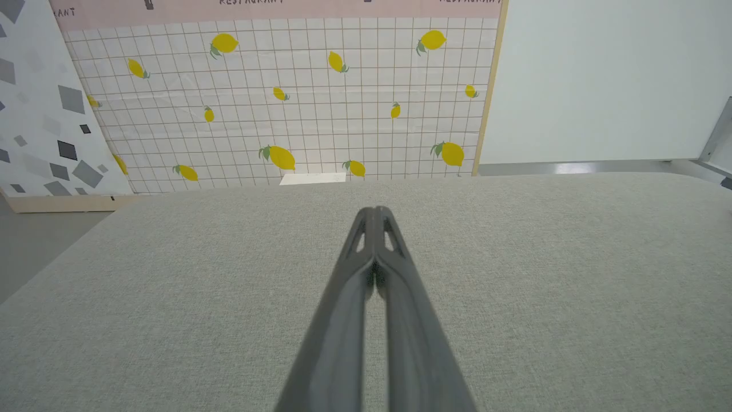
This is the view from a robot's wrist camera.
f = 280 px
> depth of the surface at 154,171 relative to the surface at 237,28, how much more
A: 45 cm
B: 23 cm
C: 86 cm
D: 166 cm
B: 23 cm
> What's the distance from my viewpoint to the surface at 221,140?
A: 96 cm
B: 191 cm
A: 96 cm
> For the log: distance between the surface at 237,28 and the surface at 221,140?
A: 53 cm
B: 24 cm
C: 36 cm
C: 36 cm
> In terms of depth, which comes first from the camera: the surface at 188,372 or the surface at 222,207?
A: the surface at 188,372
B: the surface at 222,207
A: the surface at 188,372
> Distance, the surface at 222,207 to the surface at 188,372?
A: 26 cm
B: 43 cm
A: 26 cm
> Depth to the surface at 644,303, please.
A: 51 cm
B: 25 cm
B: 25 cm
